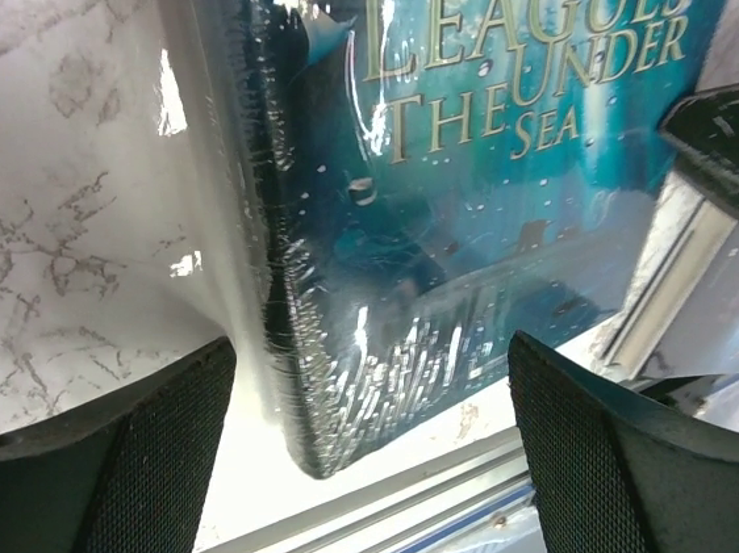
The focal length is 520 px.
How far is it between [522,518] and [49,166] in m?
0.349

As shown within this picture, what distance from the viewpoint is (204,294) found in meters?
0.138

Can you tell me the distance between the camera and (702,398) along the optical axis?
0.420 meters

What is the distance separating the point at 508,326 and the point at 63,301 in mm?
130

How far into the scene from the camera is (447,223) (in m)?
0.132

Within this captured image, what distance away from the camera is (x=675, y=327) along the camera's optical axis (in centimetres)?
27.2

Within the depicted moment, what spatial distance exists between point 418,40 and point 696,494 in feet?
0.290

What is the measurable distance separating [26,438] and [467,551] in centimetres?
32.0

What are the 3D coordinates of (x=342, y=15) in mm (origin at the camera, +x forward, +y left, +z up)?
(91, 5, 46)

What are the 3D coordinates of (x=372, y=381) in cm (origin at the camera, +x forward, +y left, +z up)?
(15.1, -0.1, -3.1)

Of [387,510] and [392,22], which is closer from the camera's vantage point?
[392,22]

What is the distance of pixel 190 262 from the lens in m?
0.131

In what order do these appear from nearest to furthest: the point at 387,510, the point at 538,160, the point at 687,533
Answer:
the point at 687,533, the point at 538,160, the point at 387,510

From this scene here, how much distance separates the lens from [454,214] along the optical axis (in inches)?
5.19

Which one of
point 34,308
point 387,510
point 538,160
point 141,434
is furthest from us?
point 387,510

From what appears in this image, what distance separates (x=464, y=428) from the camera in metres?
0.253

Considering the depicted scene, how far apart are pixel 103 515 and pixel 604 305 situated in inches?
7.37

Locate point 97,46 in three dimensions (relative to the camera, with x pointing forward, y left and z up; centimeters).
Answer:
(9.8, 5.2, 4.4)

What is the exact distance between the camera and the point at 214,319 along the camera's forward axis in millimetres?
143

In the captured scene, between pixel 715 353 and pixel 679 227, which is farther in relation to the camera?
pixel 715 353

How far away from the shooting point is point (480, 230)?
0.140m

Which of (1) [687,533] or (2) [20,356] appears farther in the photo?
(2) [20,356]

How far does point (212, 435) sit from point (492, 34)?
0.118 metres
